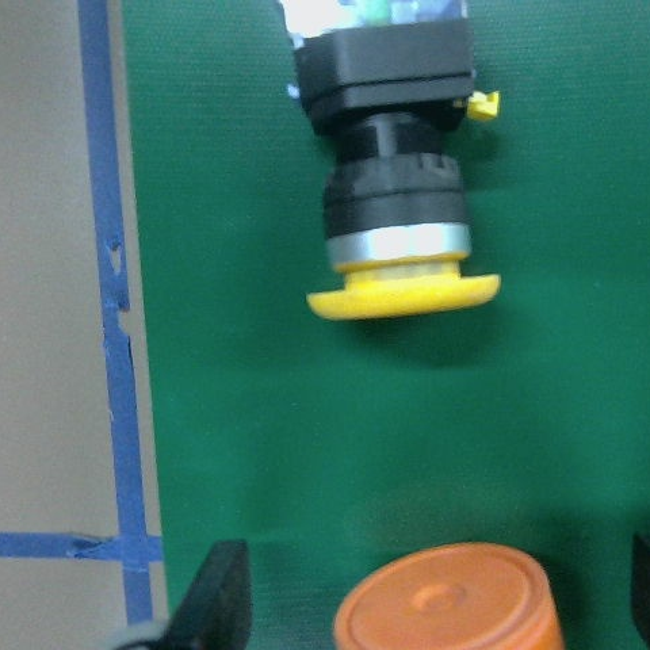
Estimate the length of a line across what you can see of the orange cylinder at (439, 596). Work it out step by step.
Actual size ≈ 4.6 cm
Edges: (347, 596), (553, 596)
Size in the image = 553 - 347 = 206 px
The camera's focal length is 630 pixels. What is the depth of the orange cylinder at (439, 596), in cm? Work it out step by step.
Distance from the camera = focal length × actual size / size in the image = 630 × 4.6 / 206 = 14.1 cm
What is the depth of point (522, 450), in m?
0.146
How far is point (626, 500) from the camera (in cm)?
14.6
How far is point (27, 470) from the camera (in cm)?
22.9
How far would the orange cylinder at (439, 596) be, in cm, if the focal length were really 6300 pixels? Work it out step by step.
Distance from the camera = focal length × actual size / size in the image = 6300 × 4.6 / 206 = 140.7 cm
